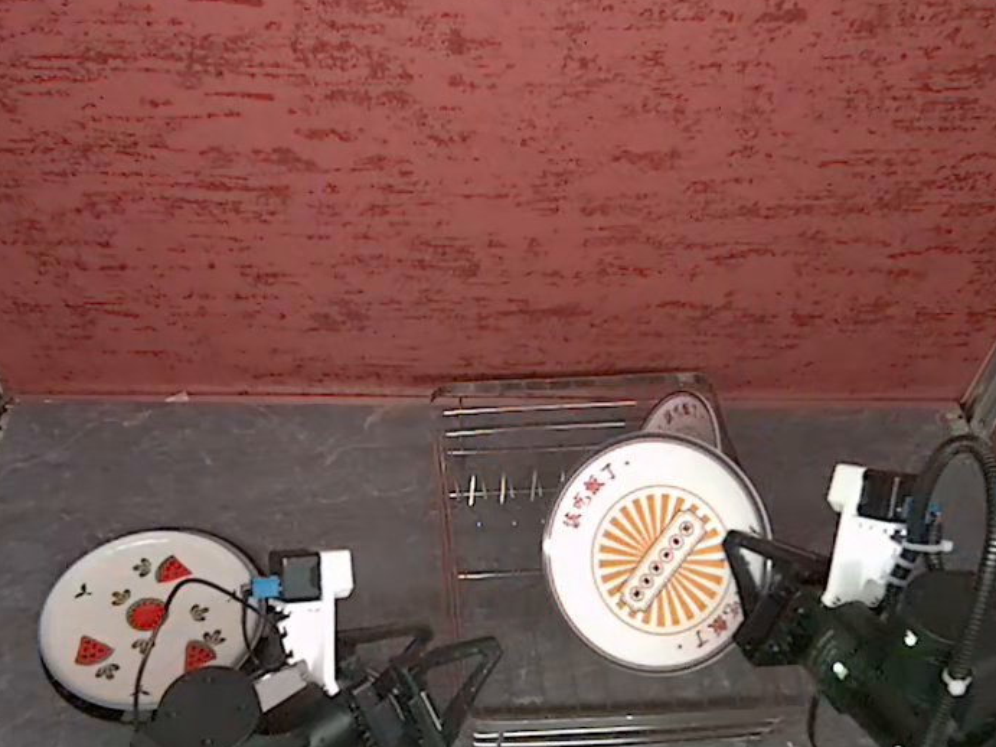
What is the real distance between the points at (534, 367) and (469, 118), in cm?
34.2
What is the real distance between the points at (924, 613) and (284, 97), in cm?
72.4
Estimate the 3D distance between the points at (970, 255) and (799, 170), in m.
0.25
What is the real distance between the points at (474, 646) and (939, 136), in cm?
72.9
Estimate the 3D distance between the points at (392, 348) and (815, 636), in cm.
68.2
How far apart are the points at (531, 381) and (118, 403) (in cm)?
49.3
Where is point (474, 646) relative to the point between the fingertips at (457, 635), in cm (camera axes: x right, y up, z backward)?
1.0, -0.1, 5.3
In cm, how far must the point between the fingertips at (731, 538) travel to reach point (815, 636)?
11.5
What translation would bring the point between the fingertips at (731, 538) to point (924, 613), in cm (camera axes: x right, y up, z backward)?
5.2, -3.4, 19.2
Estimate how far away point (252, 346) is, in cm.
121.7
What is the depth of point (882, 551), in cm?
65.5
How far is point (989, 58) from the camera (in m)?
0.96
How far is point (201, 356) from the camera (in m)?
1.23
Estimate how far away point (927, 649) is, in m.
0.56
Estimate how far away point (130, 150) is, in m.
1.02
